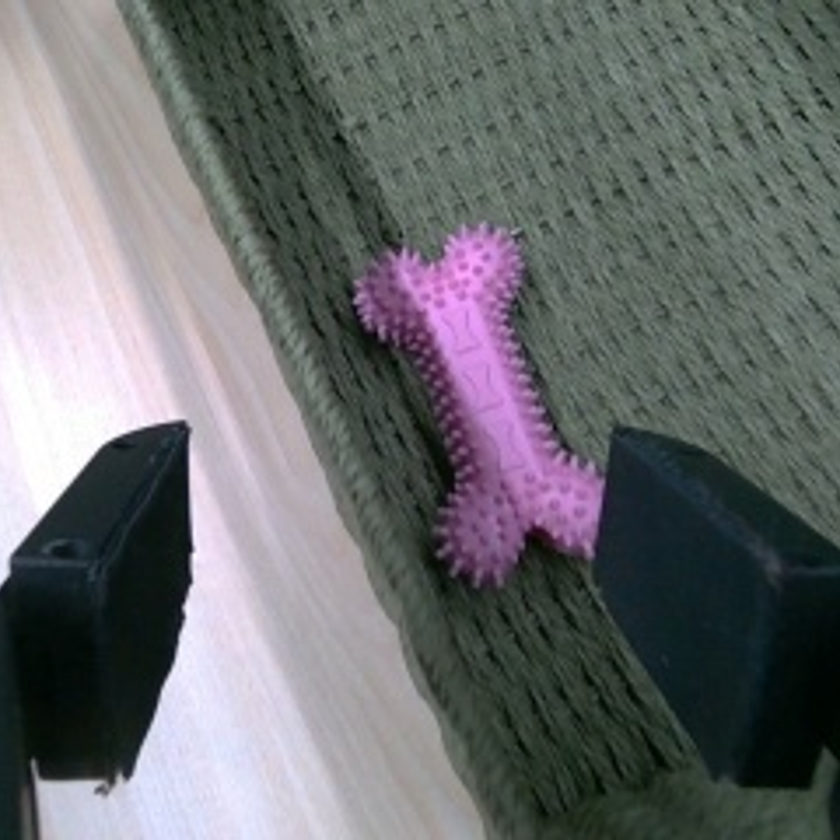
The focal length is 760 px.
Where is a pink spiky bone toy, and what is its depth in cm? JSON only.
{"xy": [481, 411], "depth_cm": 24.2}
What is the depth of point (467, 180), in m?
0.296
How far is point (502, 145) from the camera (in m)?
0.299
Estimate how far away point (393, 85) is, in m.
0.312
